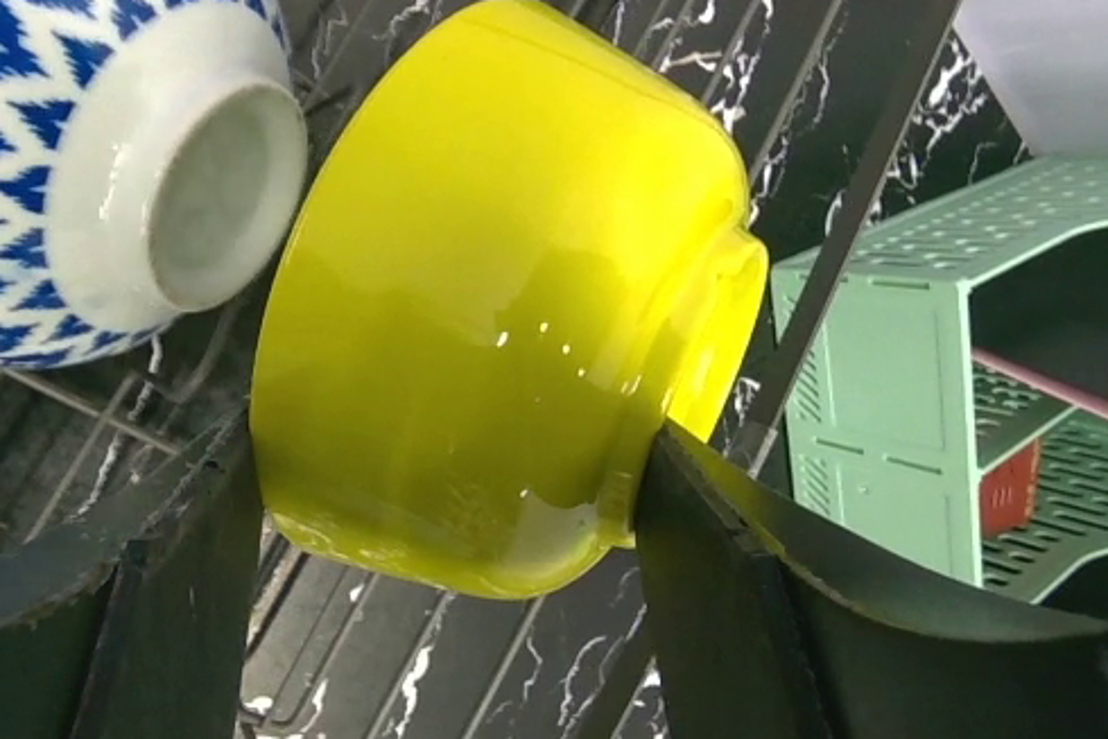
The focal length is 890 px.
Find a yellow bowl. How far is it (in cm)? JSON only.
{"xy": [521, 276], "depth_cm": 12.2}
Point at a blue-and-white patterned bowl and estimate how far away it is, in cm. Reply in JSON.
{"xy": [16, 134], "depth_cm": 14.0}
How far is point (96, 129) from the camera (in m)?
0.15
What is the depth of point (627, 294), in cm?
12.4
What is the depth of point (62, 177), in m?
0.15
